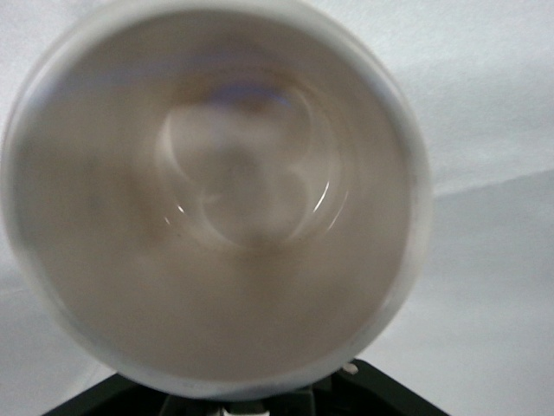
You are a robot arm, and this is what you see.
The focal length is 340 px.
I want to know how far the spot at column 273, row 376 is from the spot at column 519, row 227. Give it in centimeters. Answer in JSON.
Answer:
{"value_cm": 21.0}
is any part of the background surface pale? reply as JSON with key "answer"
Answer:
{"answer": "yes"}
Could you figure out which of the spot at column 494, row 113 and the mug at column 216, row 198 is farther away? Answer in JSON.
Answer:
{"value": "spot at column 494, row 113"}
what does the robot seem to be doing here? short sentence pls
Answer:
It seems to be holding or reaching for a round, hollow container right in front of the camera.
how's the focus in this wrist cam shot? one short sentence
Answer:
It's soft and blurry overall, with no crisp edges.
What margin of depth does the spot at column 528, row 263 have over the spot at column 273, row 376? Give it in centimeters. Answer in JSON.
Answer:
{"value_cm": 13.6}
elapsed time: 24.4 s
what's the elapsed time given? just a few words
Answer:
24.4 s elapsed
